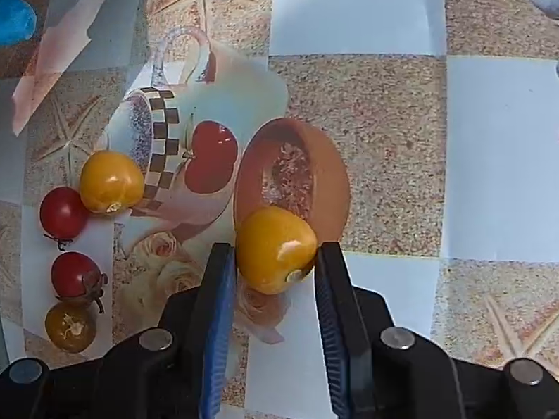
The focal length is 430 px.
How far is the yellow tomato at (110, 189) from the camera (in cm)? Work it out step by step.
True size: about 2.4 cm
Edges: (107, 215), (116, 152)
Size in pixels = sqrt((116 - 107)^2 + (215 - 152)^2) = 64 px
Distance from the camera = focal length * true size / size in pixels = 430 * 2.4 / 64 = 16.1 cm
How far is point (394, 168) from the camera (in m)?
0.136
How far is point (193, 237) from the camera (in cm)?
15.6
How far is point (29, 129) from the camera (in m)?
0.193
